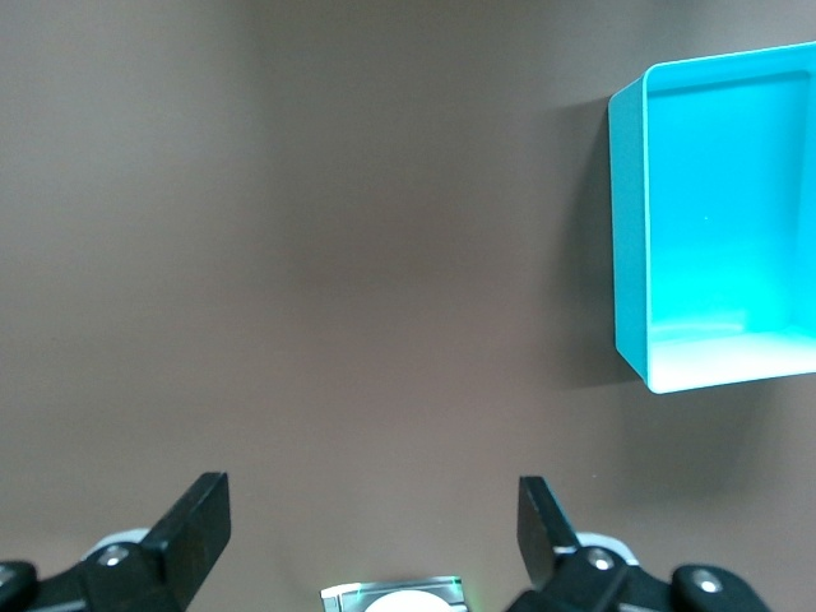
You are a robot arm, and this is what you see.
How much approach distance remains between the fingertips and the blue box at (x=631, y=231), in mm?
It's 361 mm.
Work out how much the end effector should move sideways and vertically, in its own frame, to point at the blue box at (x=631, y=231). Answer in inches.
The gripper should go 9.6 in right and 3.9 in up.
